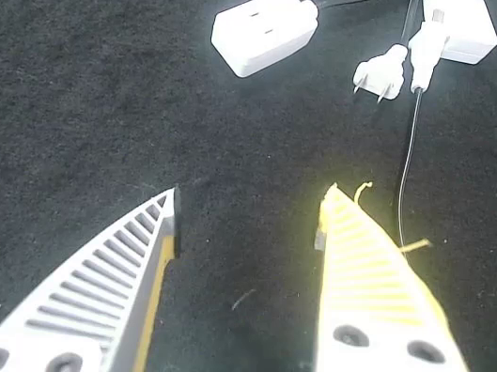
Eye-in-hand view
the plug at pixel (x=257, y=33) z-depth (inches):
8.2
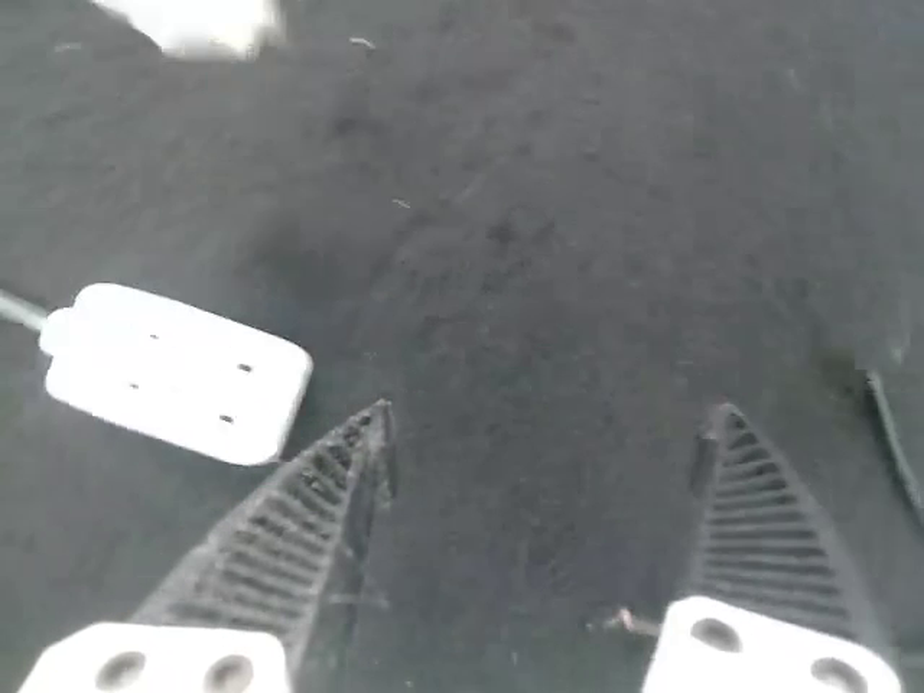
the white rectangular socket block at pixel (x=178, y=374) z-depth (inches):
5.7
